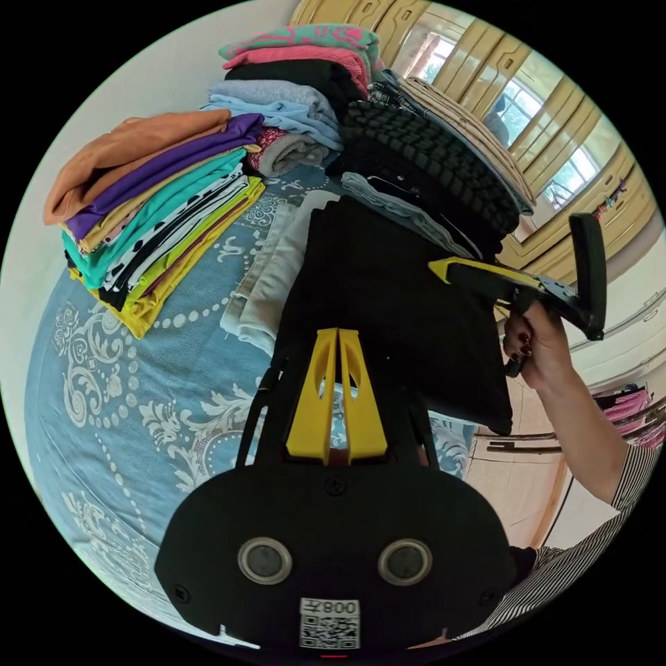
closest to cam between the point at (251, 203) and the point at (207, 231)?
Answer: the point at (207, 231)
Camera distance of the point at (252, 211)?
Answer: 388 mm
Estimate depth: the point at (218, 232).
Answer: 344 mm
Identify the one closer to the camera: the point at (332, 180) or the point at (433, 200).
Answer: the point at (433, 200)
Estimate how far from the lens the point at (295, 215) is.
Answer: 350 mm
